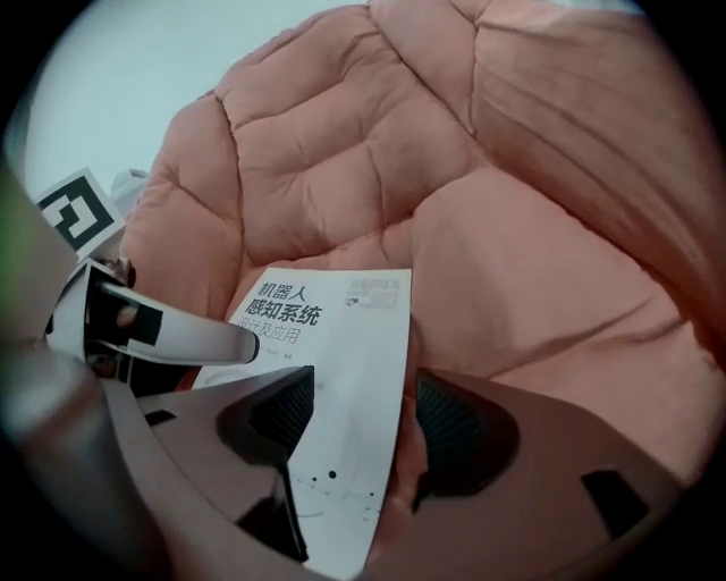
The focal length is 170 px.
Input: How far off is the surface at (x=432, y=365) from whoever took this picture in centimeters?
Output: 10.9 cm
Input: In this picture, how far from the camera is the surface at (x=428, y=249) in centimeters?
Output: 14.5 cm
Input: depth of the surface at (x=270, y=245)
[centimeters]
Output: 22.7 cm
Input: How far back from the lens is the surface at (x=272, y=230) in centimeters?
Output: 22.2 cm
